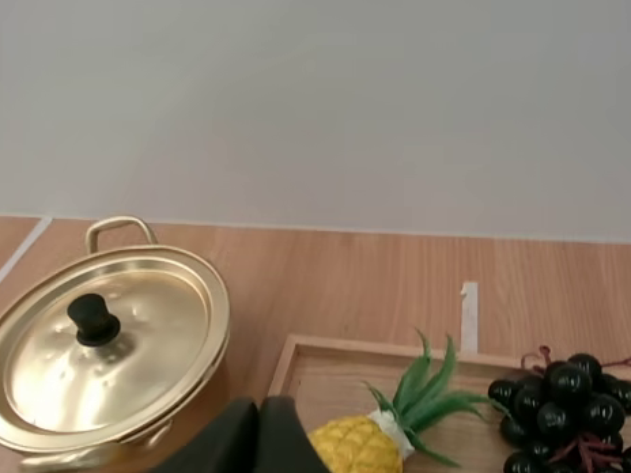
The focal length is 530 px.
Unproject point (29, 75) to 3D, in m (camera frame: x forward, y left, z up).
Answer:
(0.466, 0.247, 0.138)

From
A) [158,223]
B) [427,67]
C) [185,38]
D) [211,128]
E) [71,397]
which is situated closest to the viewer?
[71,397]

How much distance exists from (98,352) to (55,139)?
27.3 centimetres

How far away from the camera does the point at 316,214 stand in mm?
502

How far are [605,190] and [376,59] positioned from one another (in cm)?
21.1

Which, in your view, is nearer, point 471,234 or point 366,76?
point 366,76

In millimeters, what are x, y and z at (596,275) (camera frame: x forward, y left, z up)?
(421, -228, -32)

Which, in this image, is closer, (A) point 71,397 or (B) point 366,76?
(A) point 71,397

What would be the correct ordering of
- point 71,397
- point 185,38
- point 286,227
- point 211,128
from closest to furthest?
point 71,397, point 185,38, point 211,128, point 286,227

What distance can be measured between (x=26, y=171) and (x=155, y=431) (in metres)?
0.37

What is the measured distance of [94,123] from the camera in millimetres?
488

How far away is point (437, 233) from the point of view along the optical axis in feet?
1.59

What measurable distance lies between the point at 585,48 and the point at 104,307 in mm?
354

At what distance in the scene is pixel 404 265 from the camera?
459 millimetres

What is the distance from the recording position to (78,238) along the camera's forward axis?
0.55m

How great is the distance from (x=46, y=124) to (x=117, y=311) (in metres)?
0.24

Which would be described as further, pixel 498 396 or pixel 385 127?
pixel 385 127

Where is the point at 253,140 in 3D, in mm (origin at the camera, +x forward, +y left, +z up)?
(462, 53, 82)

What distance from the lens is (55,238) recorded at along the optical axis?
22.00 inches

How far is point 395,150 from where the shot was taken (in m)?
0.44

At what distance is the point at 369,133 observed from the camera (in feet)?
1.42

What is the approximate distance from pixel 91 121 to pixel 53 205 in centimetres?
13.9

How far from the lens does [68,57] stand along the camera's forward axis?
44.6 cm
